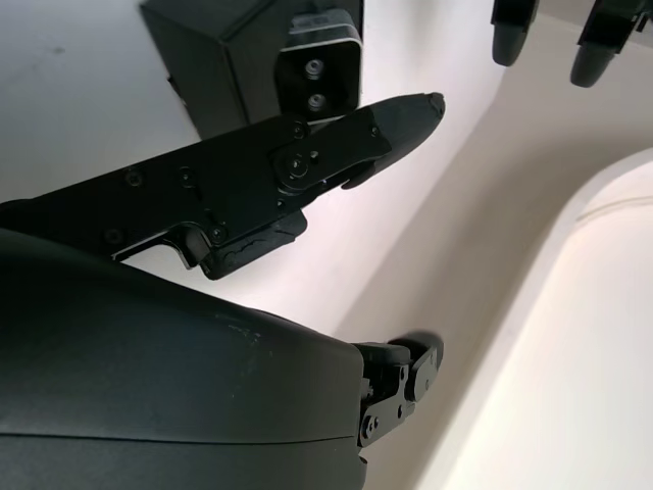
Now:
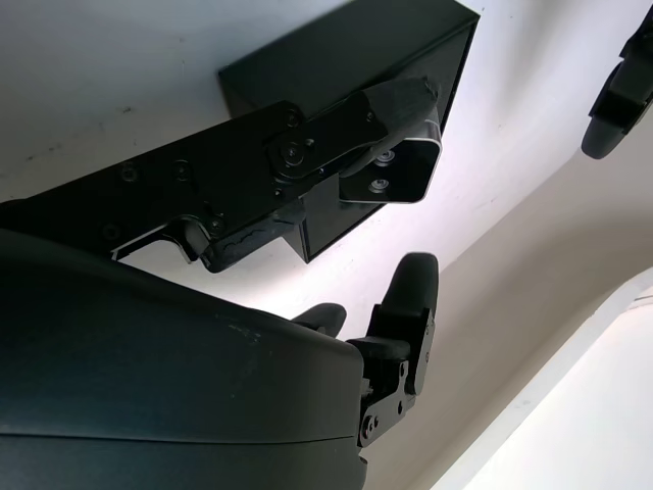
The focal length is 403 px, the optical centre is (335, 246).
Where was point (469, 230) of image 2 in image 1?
[419, 183]
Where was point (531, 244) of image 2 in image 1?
[479, 190]
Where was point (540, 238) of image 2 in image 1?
[486, 182]
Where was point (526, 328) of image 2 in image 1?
[494, 267]
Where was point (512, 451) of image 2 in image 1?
[510, 382]
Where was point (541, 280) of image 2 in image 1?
[496, 220]
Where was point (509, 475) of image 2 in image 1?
[512, 404]
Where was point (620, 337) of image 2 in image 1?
[578, 253]
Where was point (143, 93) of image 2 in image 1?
[69, 32]
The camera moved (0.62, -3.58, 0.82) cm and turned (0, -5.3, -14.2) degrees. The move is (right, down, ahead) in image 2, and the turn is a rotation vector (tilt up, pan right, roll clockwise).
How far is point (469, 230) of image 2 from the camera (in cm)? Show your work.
Same point in image 1: (419, 183)
Lens distortion: small
Without the rotation = (419, 183) rotated by (0, 5.3, 14.2) degrees = (472, 209)
Parallax in y = 209 − 230 = -21 px
Pixels from centre = 209 − 246 = -37 px
Depth = (focal length × move down − pixels from centre × move ahead) ÷ parallax = (403 × (-3.58) − (-37) × 0.82) ÷ (-21) = (-1442.74 − (-30.34)) ÷ (-21) = -1412.4 ÷ (-21) = 67.3 cm
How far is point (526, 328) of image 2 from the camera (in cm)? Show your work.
Same point in image 1: (494, 267)
Lens distortion: small
Without the rotation = (494, 267) rotated by (0, 5.3, 14.2) degrees = (528, 313)
Parallax in y = 313 − 328 = -15 px
Pixels from centre = 313 − 246 = 67 px
Depth = (focal length × move down − pixels from centre × move ahead) ÷ parallax = (403 × (-3.58) − 67 × 0.82) ÷ (-15) = (-1442.74 − 54.94) ÷ (-15) = -1497.68 ÷ (-15) = 99.8 cm
